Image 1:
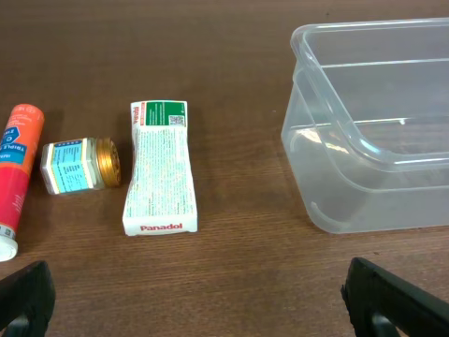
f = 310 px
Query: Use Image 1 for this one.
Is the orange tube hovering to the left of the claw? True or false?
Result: True
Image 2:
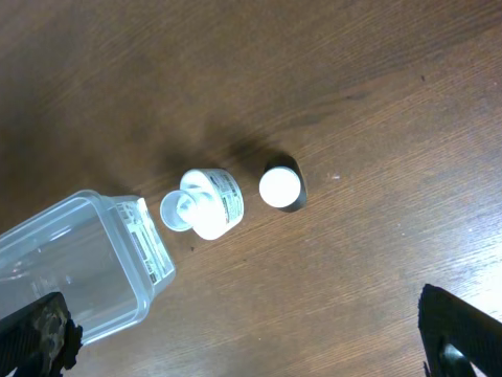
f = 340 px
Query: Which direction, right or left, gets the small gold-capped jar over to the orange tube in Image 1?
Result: Left
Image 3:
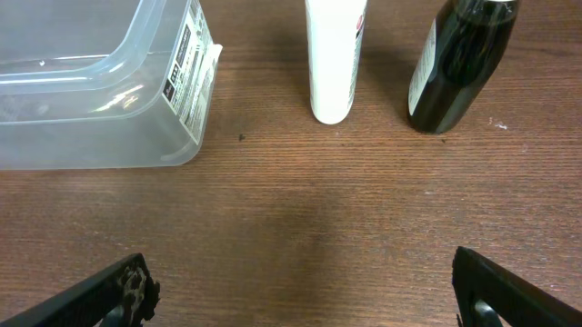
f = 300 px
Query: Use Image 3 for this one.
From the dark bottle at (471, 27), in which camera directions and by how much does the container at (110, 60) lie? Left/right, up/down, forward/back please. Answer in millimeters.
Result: Left 155 mm; down 19 mm; back 12 mm
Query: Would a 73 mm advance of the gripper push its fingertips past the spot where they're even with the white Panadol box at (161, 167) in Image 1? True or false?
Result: False
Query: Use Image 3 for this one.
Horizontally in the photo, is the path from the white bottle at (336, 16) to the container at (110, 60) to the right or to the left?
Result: Left
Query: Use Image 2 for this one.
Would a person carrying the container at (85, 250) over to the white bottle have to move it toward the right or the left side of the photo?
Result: Right
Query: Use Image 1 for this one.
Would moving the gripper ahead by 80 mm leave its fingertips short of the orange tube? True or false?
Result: True
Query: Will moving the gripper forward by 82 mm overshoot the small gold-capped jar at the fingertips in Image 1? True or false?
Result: False
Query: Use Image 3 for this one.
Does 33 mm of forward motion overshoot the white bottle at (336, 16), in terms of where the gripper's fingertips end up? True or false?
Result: False
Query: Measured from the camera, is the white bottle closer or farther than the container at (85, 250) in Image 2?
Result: Closer
